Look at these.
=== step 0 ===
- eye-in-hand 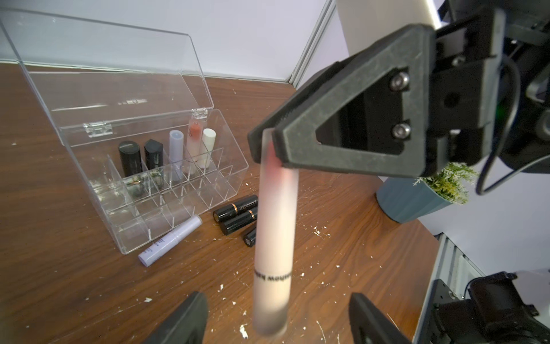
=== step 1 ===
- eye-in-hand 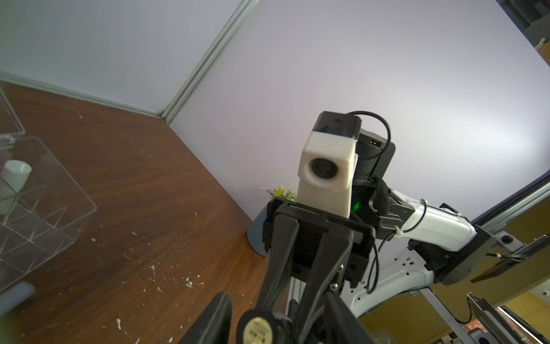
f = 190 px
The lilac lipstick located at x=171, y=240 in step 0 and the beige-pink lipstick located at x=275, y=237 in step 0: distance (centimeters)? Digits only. 21.3
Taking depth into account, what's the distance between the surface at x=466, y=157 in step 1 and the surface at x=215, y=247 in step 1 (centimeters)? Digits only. 75.4
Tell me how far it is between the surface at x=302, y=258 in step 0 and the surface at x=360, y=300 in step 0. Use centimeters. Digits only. 25.6
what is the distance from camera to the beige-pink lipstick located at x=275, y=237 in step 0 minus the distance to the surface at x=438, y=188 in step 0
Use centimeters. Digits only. -34.9
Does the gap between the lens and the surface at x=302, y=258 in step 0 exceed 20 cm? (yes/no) yes
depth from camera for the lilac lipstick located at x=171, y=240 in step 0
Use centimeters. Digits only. 24.4
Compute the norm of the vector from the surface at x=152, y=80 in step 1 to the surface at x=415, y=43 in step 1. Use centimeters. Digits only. 79.0
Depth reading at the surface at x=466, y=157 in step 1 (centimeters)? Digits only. 57.6
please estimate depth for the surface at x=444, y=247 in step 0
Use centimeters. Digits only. 54.9
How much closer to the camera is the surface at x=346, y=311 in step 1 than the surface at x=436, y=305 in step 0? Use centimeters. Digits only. 31.2
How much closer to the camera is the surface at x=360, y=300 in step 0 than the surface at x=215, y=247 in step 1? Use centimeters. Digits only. 38.2
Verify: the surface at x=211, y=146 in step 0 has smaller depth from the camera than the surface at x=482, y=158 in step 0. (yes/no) no
